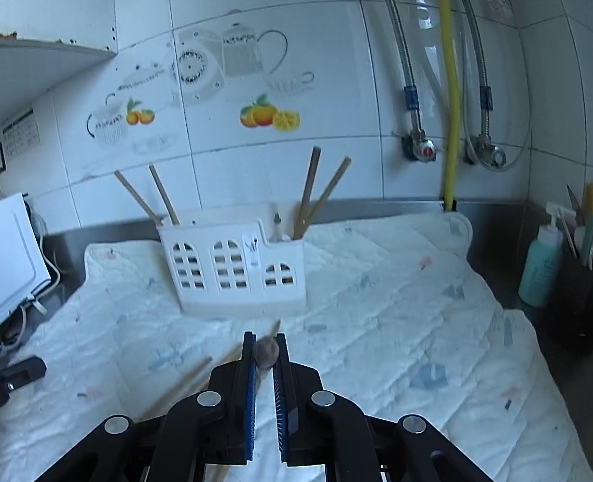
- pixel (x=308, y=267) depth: 20.4 in.
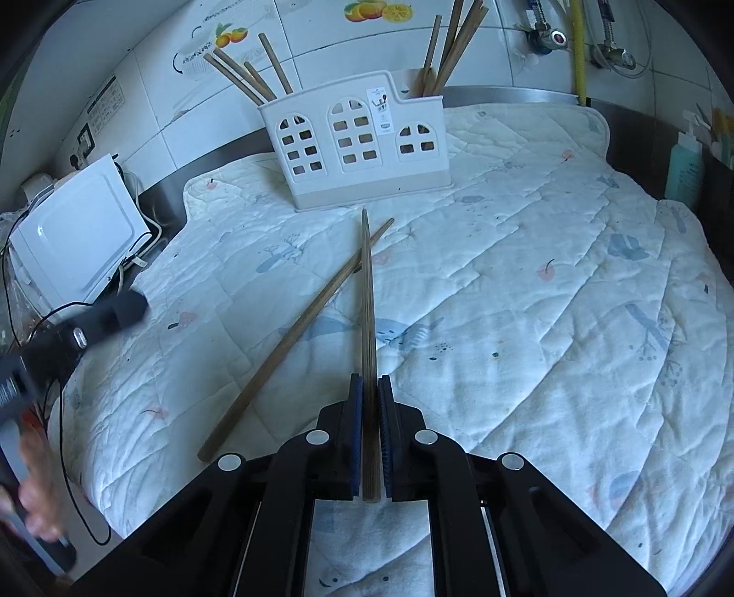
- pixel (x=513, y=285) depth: 6.3 in.
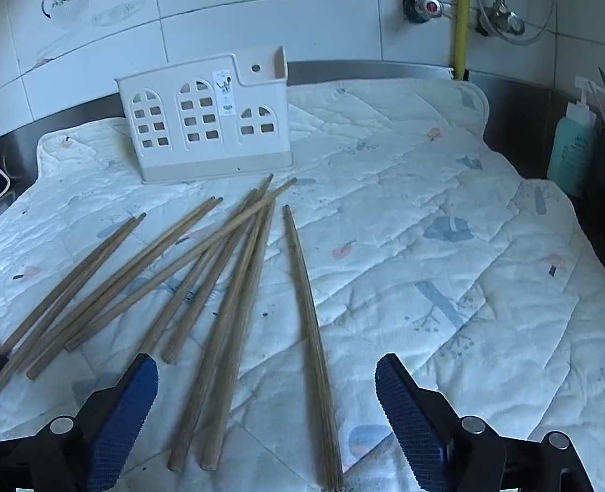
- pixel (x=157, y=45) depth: 17.0 in.
